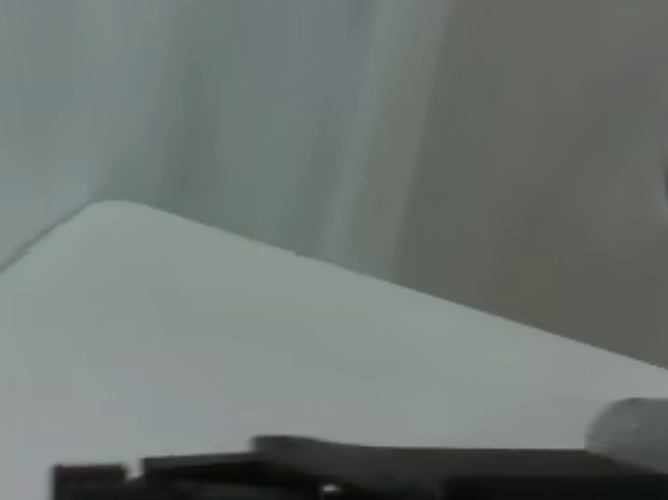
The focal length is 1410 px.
Range to the point at (1, 494)? 57.5 cm.
How far is the point at (429, 436) from me, looking through this camera? 67.6 cm.
camera to the point at (289, 243) distance pls 121.8 cm.
camera distance: the point at (36, 412) less than the point at (126, 24)? Yes.
What's the camera's distance to the point at (345, 166)? 132.4 cm.
What depth does the camera see the point at (17, 466) at? 59.1 cm.
What's the distance between the point at (345, 166) and the point at (289, 243)? 13.7 cm.
